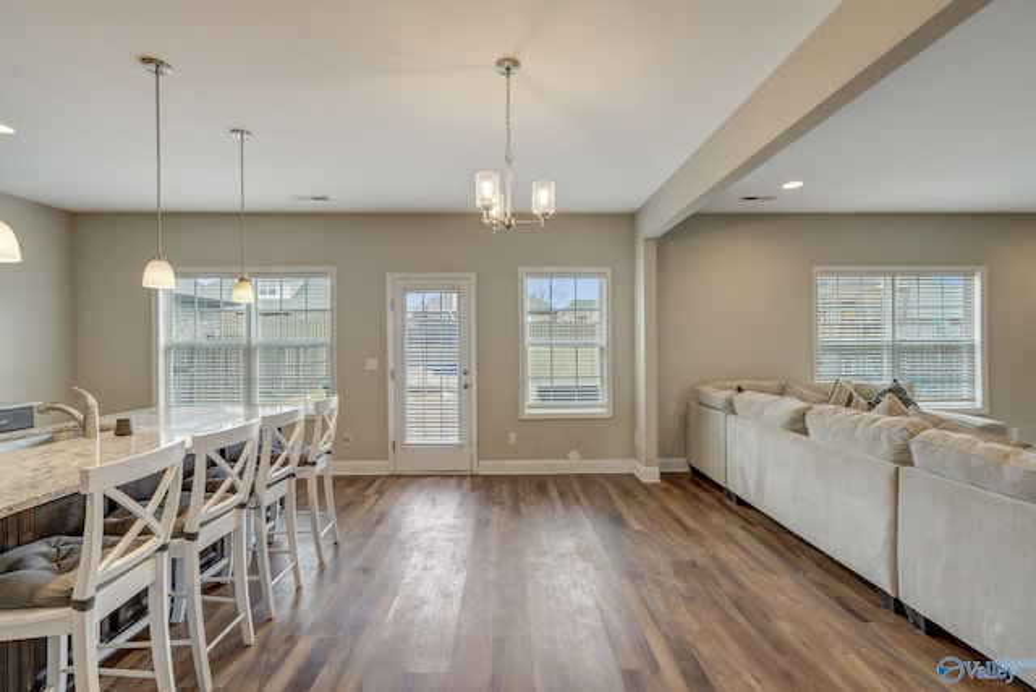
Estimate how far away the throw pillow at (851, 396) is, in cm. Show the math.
Edge pixels: (827, 397), (870, 405)
Real size ≈ 36.4 cm
Size in pixels = sqrt((870 - 827)^2 + (405 - 397)^2) = 44 px
Focal length ≈ 510 px
Distance = focal length * real size / size in pixels = 510 * 36.4 / 44 = 421.9 cm
